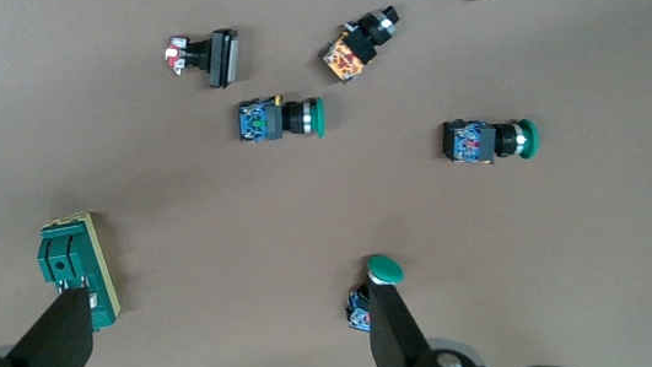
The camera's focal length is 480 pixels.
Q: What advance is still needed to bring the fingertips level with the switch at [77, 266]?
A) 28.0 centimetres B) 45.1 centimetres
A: A
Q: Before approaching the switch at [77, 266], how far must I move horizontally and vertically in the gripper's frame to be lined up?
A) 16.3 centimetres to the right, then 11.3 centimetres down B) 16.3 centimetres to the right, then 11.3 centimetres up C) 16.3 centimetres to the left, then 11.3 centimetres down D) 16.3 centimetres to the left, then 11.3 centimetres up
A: C
